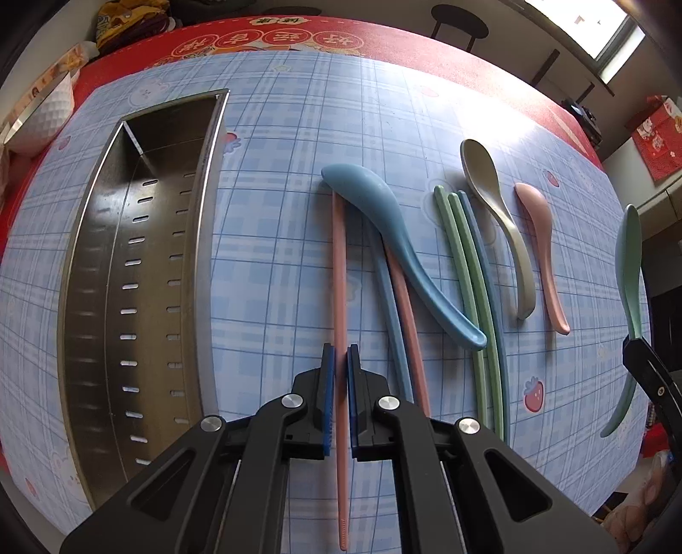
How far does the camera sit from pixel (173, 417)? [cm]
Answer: 11.0 centimetres or so.
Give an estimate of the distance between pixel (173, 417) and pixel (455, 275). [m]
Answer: Looks like 0.191 metres.
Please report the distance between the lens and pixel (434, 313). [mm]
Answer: About 141 millimetres from the camera.
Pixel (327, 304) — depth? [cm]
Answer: 14.2 centimetres, roughly.
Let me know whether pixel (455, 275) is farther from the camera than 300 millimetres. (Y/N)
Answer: N
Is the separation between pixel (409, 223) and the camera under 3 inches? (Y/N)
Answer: N
